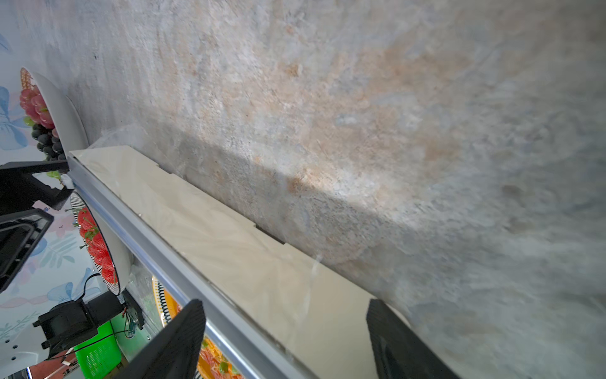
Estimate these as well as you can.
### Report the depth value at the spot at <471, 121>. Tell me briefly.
The camera sees the spot at <471, 121> at a depth of 3.3in.

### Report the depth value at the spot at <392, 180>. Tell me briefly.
The camera sees the spot at <392, 180> at a depth of 4.2in.

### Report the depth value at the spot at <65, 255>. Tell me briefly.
The camera sees the spot at <65, 255> at a depth of 27.3in.

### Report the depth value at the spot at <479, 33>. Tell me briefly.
The camera sees the spot at <479, 33> at a depth of 3.0in.

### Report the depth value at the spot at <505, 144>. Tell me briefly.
The camera sees the spot at <505, 144> at a depth of 3.2in.

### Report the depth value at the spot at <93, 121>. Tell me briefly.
The camera sees the spot at <93, 121> at a depth of 13.2in.

